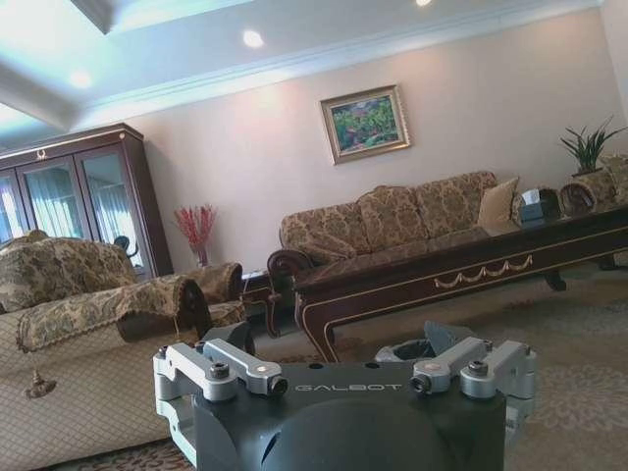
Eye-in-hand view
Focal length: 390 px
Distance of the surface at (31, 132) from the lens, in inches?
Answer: 141.9 in
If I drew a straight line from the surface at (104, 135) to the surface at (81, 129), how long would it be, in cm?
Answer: 63.5 cm
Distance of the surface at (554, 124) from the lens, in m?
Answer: 3.784 m
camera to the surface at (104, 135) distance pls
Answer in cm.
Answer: 330.6 cm
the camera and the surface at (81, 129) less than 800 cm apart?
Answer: Yes
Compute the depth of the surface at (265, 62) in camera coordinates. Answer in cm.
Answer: 371.9 cm
